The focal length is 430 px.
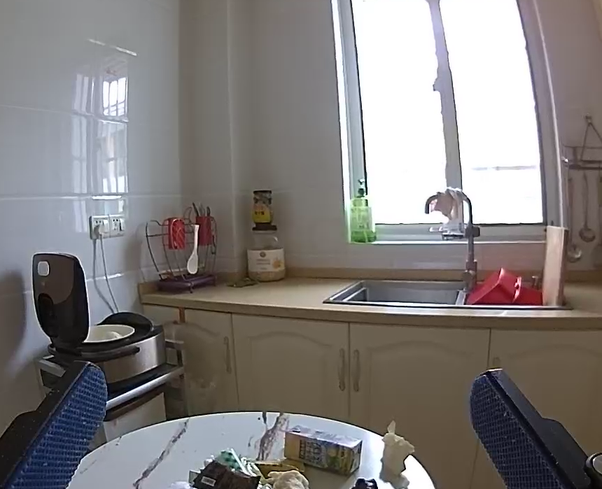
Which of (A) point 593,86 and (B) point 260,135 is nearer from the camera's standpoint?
(A) point 593,86

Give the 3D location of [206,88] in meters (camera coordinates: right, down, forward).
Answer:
(-0.383, -0.638, 1.727)

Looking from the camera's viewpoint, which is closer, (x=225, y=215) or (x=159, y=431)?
(x=159, y=431)

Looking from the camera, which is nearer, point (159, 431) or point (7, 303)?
point (159, 431)

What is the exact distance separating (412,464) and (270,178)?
141.0 centimetres

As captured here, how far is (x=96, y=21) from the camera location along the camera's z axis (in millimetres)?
1317

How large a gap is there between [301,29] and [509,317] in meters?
1.386

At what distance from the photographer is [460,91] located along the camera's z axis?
1.597m

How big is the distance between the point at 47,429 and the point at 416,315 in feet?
3.706

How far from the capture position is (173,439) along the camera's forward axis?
646 mm

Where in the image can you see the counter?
[284, 294]

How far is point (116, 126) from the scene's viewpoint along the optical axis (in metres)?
1.429

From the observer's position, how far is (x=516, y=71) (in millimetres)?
1506

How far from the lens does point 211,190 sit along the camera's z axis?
1.732 metres

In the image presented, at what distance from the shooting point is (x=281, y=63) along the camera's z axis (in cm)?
176.9

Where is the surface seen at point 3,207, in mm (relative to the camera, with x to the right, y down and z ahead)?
(-809, -105, 1027)

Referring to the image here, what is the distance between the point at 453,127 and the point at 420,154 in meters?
0.168

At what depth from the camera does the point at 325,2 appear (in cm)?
168.6
